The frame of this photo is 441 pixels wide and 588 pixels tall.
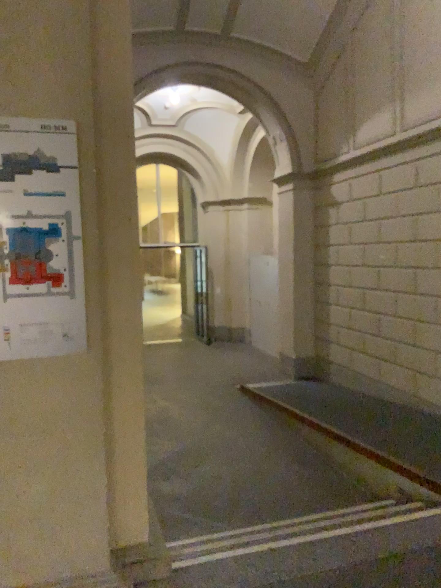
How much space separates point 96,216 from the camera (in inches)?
80.0

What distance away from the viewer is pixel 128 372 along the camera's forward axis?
2160 millimetres

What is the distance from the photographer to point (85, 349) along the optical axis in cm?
196

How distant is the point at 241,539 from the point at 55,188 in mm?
2139

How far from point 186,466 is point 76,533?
2.74 m

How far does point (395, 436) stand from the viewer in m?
4.39

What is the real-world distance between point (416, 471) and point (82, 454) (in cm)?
249

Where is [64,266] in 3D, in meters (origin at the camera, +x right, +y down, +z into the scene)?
(-0.61, -0.10, 1.92)

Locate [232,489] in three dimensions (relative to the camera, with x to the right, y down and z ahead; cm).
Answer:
(9, 164, 412)

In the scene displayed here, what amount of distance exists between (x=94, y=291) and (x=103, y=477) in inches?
30.0

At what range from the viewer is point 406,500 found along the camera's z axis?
337cm

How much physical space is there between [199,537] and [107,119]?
2252 millimetres

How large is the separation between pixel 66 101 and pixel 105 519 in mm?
1681

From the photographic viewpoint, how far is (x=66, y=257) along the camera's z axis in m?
1.92

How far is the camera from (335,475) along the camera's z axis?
428 centimetres

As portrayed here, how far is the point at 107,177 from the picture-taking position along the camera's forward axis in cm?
209

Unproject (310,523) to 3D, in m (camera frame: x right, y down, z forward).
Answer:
(0.54, 1.42, 3.05)

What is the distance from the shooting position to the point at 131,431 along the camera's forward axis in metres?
2.18

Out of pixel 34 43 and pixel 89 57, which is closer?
pixel 34 43
